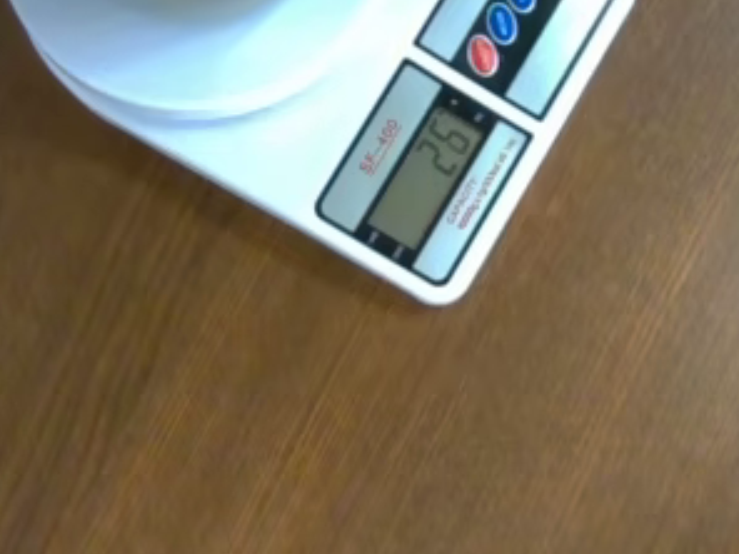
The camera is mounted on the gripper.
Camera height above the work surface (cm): 30.9
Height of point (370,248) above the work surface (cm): 1.9
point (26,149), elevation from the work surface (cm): 0.0
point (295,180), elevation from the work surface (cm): 2.3
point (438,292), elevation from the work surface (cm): 1.6
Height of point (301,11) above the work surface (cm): 3.9
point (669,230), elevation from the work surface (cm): 0.0
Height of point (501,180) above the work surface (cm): 1.6
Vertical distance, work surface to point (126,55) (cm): 4.1
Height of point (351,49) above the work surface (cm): 2.5
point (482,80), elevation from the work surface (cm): 1.9
